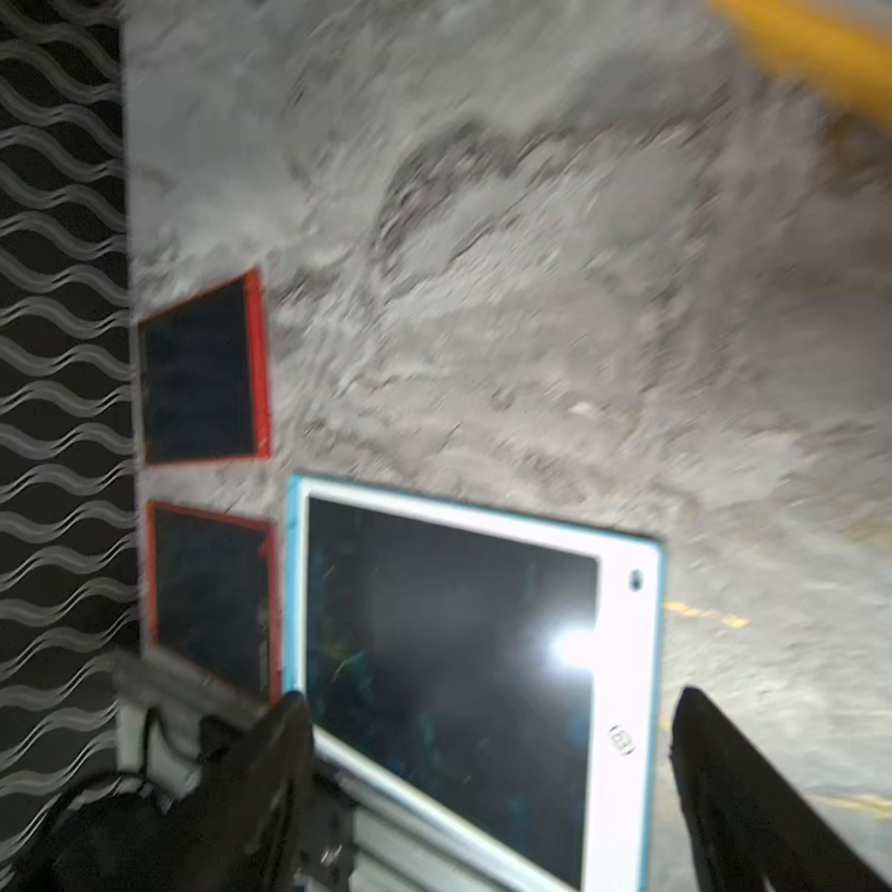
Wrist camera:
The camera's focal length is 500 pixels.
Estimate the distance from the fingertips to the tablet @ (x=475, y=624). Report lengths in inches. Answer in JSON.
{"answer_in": 8.2}

